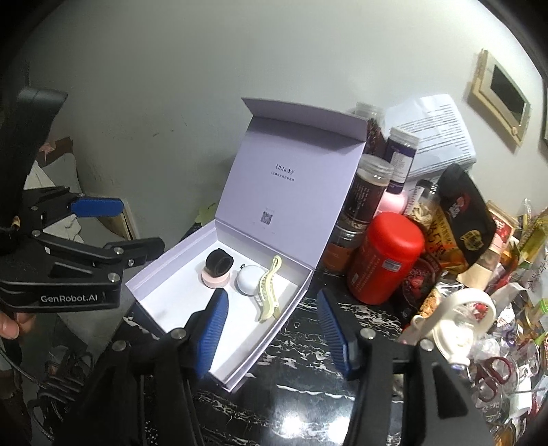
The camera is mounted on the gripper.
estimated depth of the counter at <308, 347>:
29.0 centimeters.
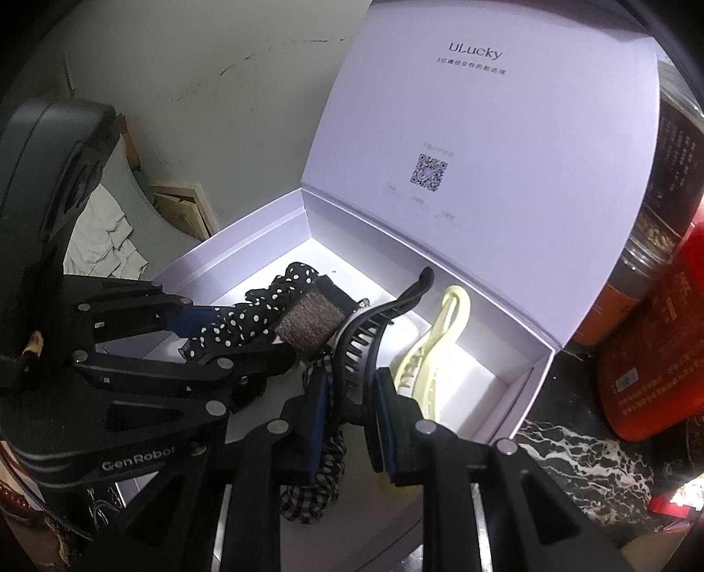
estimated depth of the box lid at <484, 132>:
10.6 centimeters.
